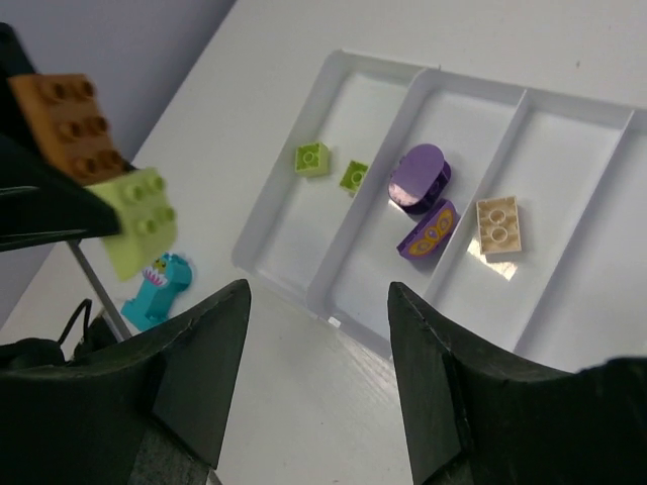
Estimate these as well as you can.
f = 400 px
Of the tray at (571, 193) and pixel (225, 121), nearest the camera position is the tray at (571, 193).
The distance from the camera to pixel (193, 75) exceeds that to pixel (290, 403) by two hundred seven millimetres.
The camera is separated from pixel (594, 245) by three hundred twelve millimetres.
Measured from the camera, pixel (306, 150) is four hundred fifty-two millimetres away.
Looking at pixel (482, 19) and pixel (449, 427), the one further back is pixel (482, 19).
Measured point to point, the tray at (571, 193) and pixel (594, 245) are forty-seven millimetres apart.
